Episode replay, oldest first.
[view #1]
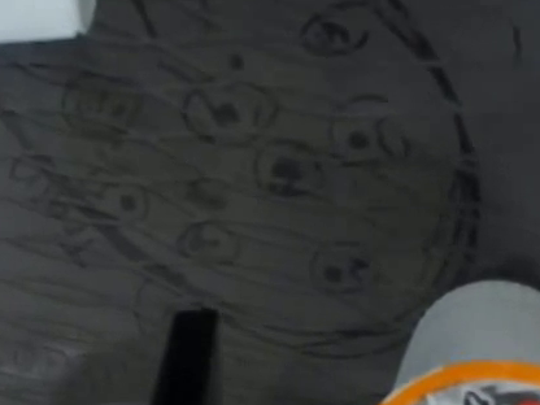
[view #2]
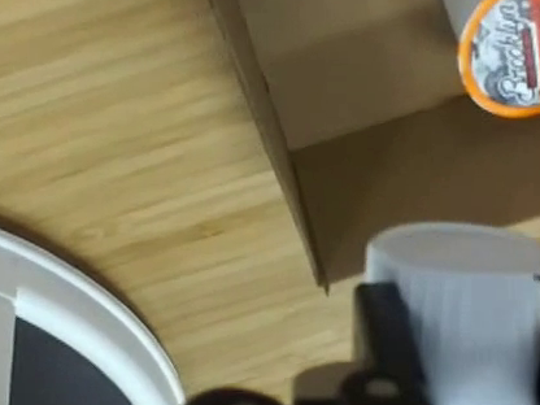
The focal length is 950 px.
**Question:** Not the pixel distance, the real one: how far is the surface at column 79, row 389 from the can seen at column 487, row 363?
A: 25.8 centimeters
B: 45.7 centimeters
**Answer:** A

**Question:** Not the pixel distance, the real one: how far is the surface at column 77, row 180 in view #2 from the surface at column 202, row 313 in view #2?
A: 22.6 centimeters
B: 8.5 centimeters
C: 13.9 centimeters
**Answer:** B

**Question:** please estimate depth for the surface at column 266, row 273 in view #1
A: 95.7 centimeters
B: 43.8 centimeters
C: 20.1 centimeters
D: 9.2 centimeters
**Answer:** C

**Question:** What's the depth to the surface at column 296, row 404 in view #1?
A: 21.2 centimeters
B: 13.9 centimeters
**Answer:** A

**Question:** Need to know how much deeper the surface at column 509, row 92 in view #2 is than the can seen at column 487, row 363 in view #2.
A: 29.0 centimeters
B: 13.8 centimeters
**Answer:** B

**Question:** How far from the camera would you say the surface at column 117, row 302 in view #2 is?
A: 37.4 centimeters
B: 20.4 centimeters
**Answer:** A

